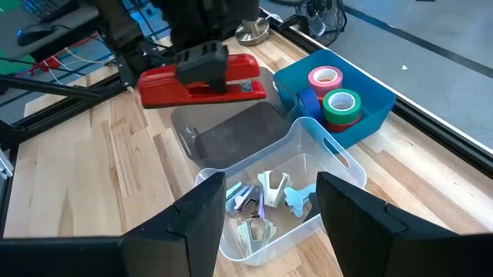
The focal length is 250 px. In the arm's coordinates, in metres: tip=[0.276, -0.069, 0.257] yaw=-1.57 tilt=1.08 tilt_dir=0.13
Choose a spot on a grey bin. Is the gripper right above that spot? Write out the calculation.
Grey bin: pixel (232, 134)
Going straight down, the gripper lands: below the image
Error right in the image ~ -0.115 m
Error up in the image ~ 0.269 m
Image right, in the arm's axes = (cos(yaw), sin(yaw)) = (cos(-1.57), sin(-1.57)) = (0.001, -1.000)
Image up, in the arm's axes = (-sin(yaw), cos(yaw)) = (1.000, 0.001)
Move = error right * image right + error up * image up = -0.115 * (0.001, -1.000) + 0.269 * (1.000, 0.001) = (0.269, 0.115) m
Target = tip + move = (0.276, -0.069) + (0.269, 0.115) = (0.545, 0.046) m
Length of the move = sqrt(0.269**2 + 0.115**2) = 0.293 m
Lined up (within 0.02 m)? 0.293 >= 0.02, so no
